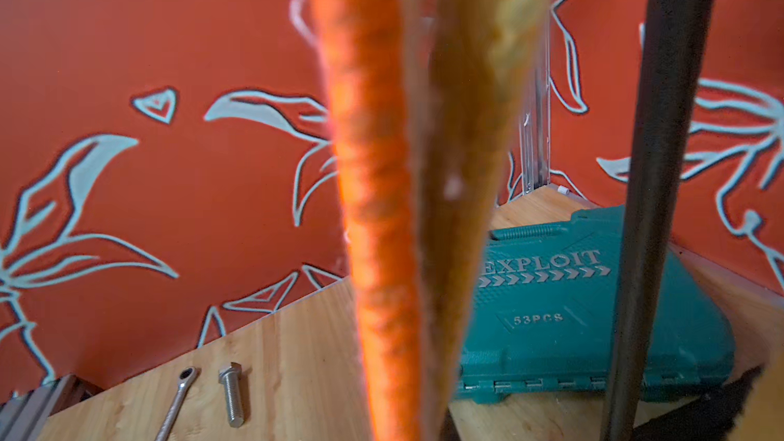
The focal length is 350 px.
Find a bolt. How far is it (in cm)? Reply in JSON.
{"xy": [231, 370], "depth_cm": 37.4}
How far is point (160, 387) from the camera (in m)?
0.40
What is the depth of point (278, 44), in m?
0.40
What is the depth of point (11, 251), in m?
0.38
